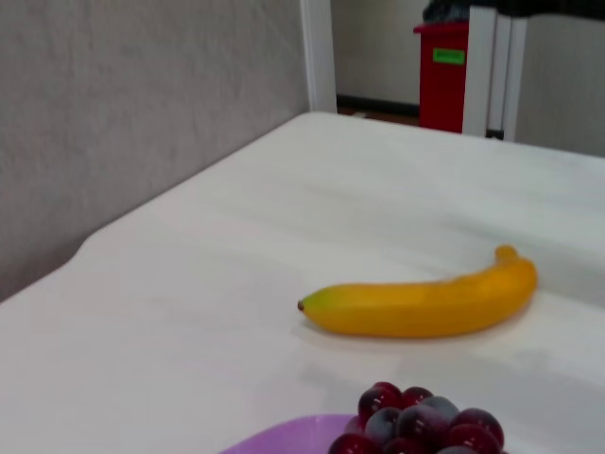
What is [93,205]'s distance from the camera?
600 mm

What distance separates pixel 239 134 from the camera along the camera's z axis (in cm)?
76.4

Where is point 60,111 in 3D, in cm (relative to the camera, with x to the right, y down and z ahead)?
(-21.9, -11.1, 54.2)

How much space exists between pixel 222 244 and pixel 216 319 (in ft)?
0.366

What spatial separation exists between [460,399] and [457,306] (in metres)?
0.067

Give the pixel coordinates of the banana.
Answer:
[421, 304]

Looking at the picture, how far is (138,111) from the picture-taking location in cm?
61.7

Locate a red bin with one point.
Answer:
(445, 75)

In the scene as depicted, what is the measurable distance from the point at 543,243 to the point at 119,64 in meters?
0.437

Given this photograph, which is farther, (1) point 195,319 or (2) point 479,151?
(2) point 479,151

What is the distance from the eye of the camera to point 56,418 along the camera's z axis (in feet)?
1.292

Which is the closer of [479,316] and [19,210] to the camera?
[479,316]

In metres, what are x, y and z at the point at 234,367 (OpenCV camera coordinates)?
(-0.044, 0.100, 0.417)

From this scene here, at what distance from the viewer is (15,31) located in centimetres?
48.7

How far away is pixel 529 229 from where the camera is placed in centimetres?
52.7

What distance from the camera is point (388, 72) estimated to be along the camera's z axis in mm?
2467

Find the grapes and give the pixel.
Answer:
(421, 427)

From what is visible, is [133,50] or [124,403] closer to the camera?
[124,403]

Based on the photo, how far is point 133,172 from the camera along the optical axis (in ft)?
2.078

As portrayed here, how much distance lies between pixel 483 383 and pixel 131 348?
0.258 meters
